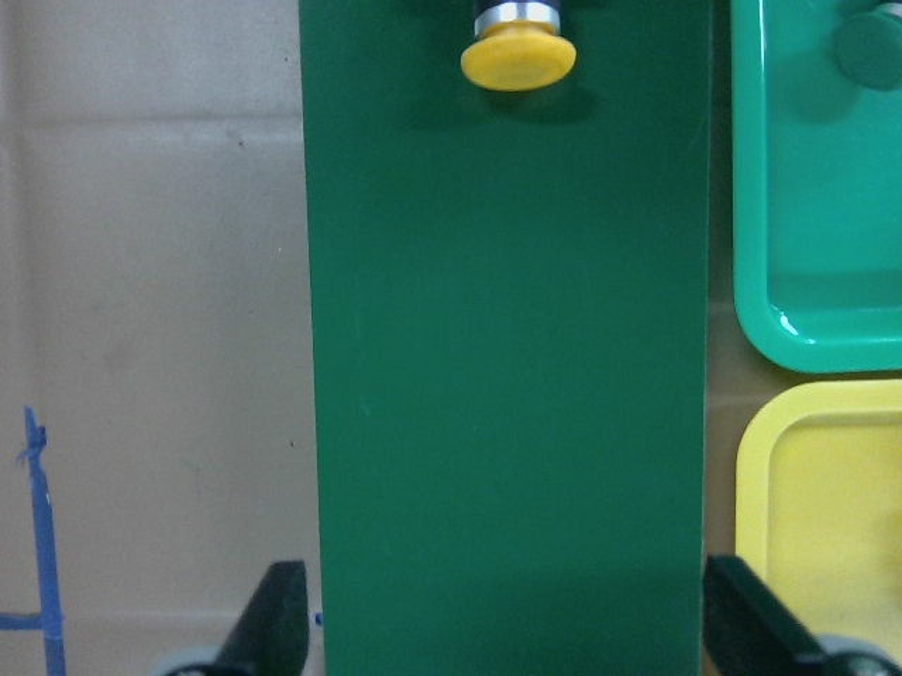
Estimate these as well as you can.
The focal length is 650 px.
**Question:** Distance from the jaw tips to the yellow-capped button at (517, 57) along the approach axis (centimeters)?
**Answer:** 6.5 centimeters along the approach axis.

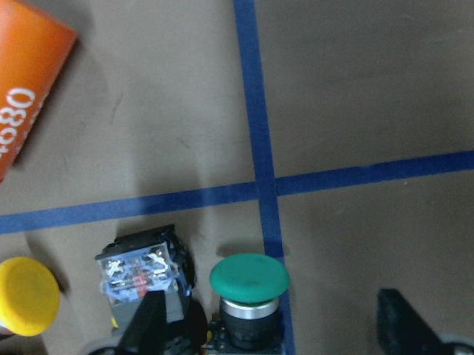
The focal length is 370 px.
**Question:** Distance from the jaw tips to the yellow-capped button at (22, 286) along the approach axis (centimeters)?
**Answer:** 1.7 centimeters along the approach axis.

